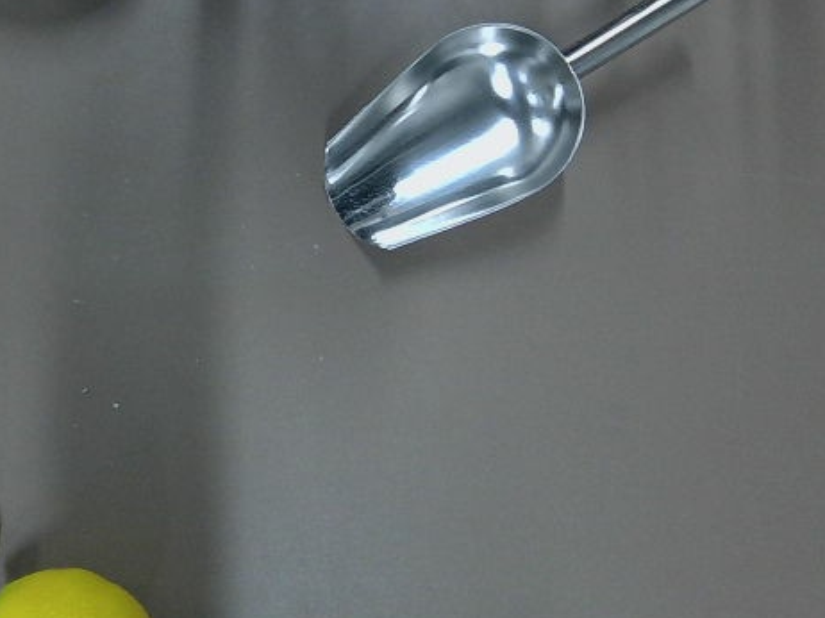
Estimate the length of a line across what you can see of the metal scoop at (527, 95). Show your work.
True span ≈ 19.9 cm
Edge pixels: (328, 195), (655, 31)
Span in pixels = √((655 − 328)² + (195 − 31)²) = 366 px
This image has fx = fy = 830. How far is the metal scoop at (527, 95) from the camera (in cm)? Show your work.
Distance = focal length × true span ÷ span in pixels = 830 × 19.9 ÷ 366 = 45.1 cm
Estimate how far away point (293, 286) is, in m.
0.472
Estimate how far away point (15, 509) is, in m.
0.455
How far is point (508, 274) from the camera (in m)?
0.473
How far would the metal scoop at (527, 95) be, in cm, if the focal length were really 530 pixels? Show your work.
Distance = focal length × true span ÷ span in pixels = 530 × 19.9 ÷ 366 = 28.8 cm
